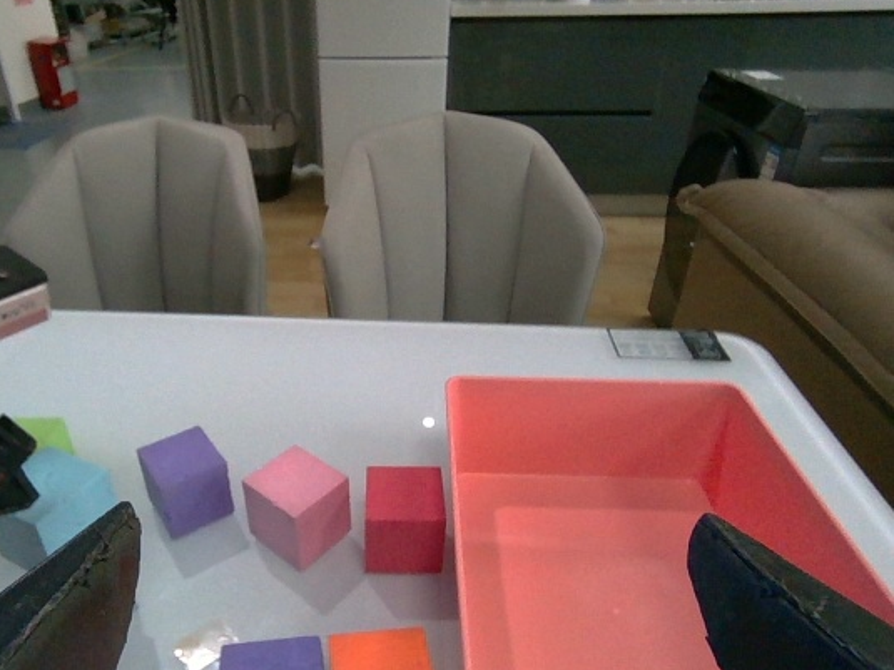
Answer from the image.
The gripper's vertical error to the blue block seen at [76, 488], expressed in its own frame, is 9.5 inches down.
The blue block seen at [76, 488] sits 17.6 inches from the gripper's fingertips.
